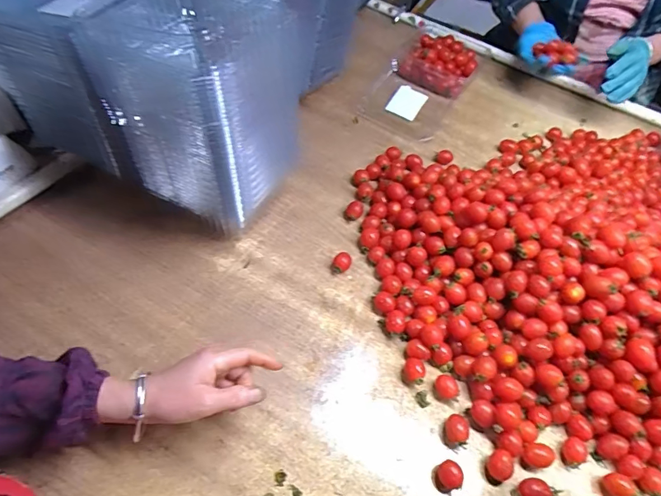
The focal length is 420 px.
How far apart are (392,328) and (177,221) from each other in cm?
35.1

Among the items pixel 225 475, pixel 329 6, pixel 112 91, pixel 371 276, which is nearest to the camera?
pixel 225 475

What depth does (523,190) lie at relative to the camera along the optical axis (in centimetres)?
64.8

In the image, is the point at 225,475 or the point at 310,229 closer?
the point at 225,475

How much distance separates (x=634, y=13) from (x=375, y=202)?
764mm

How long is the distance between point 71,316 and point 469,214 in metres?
0.546

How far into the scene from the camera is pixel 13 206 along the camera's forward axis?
611mm

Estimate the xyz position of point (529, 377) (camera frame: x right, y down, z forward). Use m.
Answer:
(0.240, 0.156, 0.499)

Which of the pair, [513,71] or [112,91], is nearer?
[112,91]

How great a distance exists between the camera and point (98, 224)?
625 mm

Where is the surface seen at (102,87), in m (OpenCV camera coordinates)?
(-0.258, -0.182, 0.496)

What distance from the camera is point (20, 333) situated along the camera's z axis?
512 millimetres

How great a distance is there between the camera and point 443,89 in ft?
2.967

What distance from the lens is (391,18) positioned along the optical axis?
1.094 metres

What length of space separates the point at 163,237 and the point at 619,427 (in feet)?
2.103

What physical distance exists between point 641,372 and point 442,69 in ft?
2.217

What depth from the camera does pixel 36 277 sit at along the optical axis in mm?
554

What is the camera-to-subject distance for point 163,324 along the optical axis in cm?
53.5

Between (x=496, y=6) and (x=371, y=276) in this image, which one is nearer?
(x=371, y=276)

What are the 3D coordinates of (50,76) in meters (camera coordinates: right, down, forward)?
(-0.340, -0.207, 0.531)

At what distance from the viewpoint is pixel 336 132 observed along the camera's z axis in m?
0.829

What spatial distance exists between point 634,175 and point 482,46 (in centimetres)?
44.2

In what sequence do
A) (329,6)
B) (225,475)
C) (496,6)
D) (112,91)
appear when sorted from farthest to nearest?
(496,6)
(329,6)
(112,91)
(225,475)
